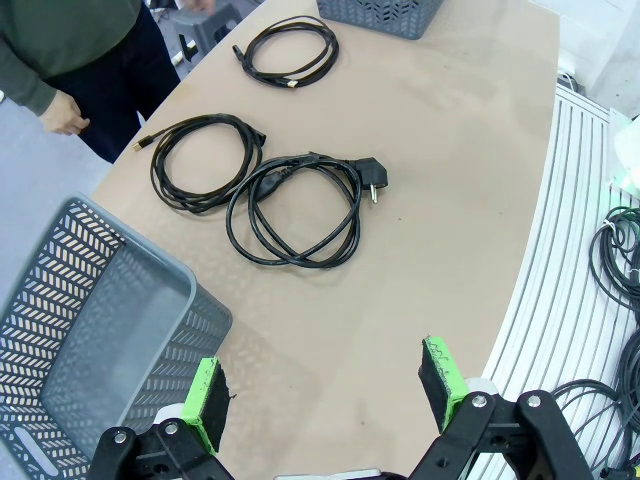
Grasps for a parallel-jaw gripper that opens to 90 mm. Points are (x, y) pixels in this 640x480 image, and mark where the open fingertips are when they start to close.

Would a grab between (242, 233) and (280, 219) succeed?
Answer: Yes

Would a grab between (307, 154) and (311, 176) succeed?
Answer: Yes

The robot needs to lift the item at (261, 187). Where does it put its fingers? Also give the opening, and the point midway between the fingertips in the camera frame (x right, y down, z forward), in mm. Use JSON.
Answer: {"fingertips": [[245, 230], [277, 220]], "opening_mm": 42, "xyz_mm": [-70, -23, 436]}

